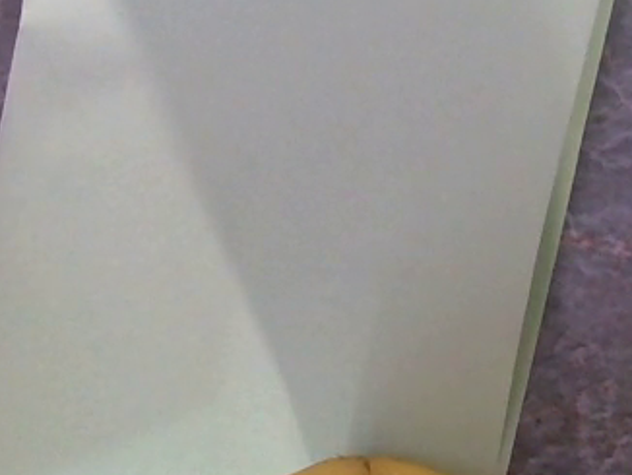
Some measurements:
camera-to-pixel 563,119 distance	79 mm
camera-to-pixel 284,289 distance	100 mm
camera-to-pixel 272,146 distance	101 mm
